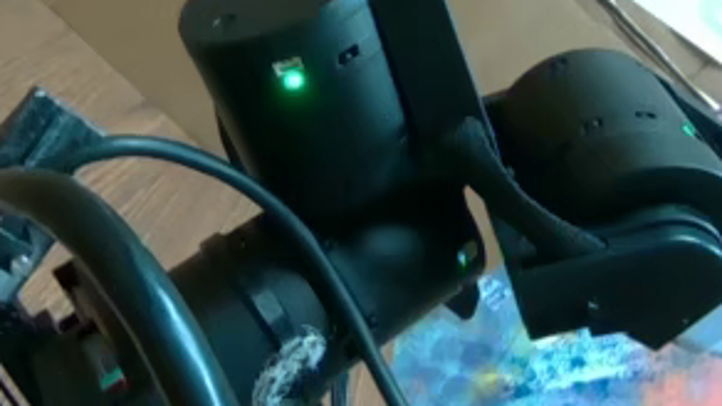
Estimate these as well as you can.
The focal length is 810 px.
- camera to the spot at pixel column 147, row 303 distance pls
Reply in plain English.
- From where the picture was taken, the spot at pixel column 147, row 303 is about 7.6 cm away.
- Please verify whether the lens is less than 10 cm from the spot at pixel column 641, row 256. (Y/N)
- N
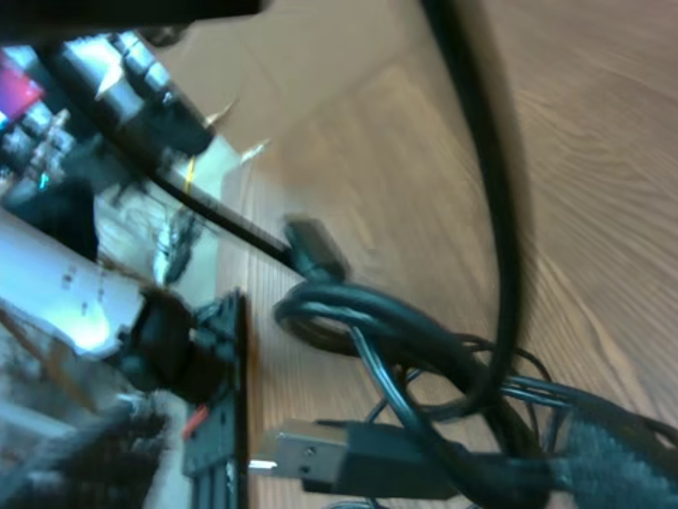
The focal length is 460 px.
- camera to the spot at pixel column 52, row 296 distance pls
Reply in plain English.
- From where the picture was taken, the spot at pixel column 52, row 296 is about 40.2 cm away.
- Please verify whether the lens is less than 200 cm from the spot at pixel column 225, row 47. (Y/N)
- Y
